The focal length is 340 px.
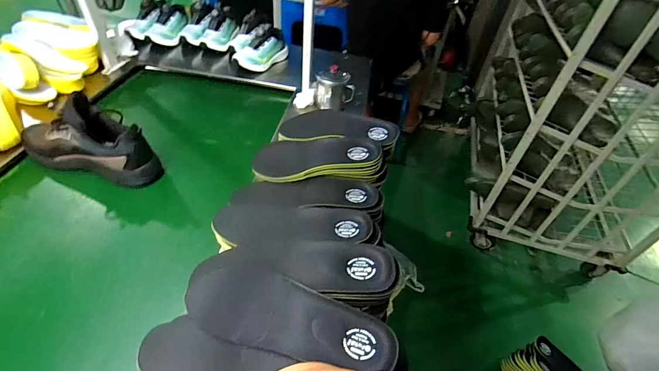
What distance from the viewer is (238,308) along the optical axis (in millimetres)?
492

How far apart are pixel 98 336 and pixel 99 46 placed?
900 mm

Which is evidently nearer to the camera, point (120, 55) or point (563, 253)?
point (120, 55)

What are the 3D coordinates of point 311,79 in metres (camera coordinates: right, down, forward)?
(-0.055, -0.323, 1.025)

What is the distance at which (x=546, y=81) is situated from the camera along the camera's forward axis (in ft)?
3.972

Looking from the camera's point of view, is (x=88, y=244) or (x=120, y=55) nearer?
(x=88, y=244)

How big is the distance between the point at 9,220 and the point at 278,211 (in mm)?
567

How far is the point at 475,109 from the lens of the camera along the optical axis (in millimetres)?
2092

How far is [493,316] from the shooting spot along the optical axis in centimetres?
146.2

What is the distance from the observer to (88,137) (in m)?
0.716

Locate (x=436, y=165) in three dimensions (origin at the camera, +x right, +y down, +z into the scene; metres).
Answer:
(0.654, -0.123, 2.041)

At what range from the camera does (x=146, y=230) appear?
0.707m

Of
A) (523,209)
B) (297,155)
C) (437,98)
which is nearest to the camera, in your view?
(297,155)

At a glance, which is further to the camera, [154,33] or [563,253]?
[563,253]

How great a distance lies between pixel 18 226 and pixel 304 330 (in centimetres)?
65.2

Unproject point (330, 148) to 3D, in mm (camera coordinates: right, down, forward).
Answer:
(3, -77, 707)

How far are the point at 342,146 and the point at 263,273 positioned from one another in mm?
318

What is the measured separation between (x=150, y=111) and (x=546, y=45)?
4.922 feet

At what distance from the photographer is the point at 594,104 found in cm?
104.6

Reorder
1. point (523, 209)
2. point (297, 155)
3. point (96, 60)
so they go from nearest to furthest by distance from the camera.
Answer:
point (297, 155) < point (96, 60) < point (523, 209)

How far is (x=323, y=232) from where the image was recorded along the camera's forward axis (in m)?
0.601

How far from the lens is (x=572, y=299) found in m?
1.640

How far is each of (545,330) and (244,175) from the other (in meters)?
1.506
